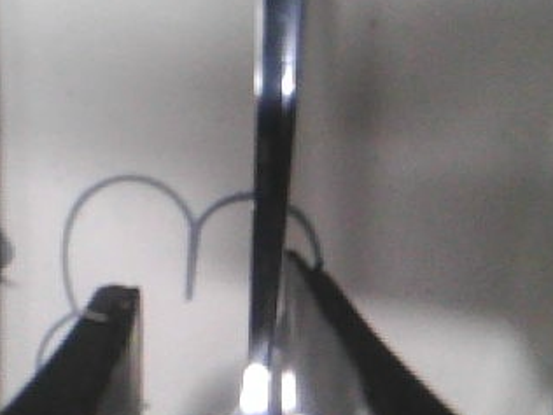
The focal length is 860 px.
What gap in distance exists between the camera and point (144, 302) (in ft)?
0.53

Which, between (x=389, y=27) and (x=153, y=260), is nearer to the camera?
(x=389, y=27)

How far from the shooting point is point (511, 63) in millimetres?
133

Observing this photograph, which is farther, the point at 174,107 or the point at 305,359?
the point at 174,107

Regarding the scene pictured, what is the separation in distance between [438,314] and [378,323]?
0.01m

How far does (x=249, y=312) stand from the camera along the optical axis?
0.16 m

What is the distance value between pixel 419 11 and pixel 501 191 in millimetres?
32

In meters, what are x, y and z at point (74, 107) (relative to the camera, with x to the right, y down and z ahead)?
(-0.035, -0.017, 0.147)

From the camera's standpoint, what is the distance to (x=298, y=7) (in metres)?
0.13

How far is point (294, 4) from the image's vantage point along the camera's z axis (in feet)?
0.44

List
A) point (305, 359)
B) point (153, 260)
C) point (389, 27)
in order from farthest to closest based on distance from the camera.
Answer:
point (153, 260)
point (389, 27)
point (305, 359)

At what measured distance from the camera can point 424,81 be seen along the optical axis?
5.37 inches

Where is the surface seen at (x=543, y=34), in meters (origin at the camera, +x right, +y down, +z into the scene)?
(0.040, -0.026, 0.131)

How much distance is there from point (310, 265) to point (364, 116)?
2.9cm

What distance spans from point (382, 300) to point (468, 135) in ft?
0.11

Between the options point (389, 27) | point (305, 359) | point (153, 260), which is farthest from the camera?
point (153, 260)

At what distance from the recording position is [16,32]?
0.14 meters

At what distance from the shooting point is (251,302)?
0.16 m

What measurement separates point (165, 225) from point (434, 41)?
5.7cm

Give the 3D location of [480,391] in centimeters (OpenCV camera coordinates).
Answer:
(3.5, 3.1, 15.8)

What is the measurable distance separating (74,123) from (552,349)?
0.09 metres

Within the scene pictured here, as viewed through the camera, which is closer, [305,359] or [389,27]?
[305,359]

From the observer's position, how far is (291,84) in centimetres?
13.9
